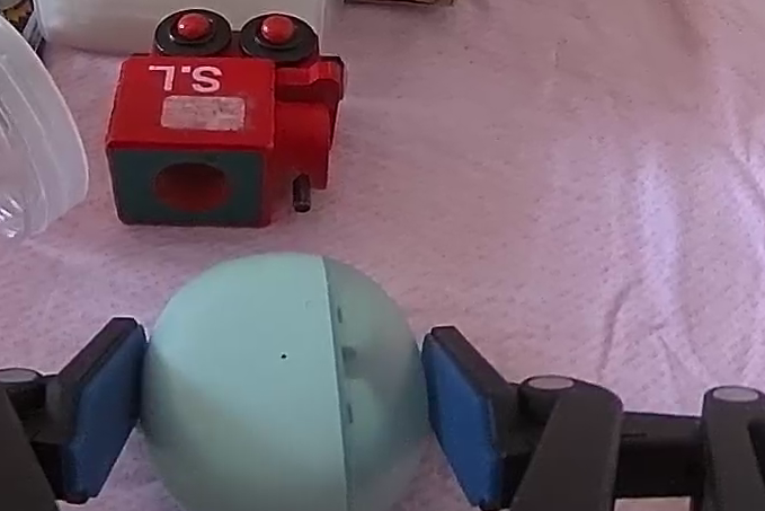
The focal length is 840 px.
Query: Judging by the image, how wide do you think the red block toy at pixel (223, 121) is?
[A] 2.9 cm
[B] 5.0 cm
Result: [B]
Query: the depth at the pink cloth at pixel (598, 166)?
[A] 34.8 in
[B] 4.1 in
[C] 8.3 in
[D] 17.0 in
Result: [C]
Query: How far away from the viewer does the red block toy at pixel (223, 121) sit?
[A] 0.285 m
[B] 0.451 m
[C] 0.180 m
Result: [C]
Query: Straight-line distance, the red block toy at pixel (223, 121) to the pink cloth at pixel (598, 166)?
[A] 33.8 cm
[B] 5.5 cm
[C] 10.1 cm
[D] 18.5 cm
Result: [C]
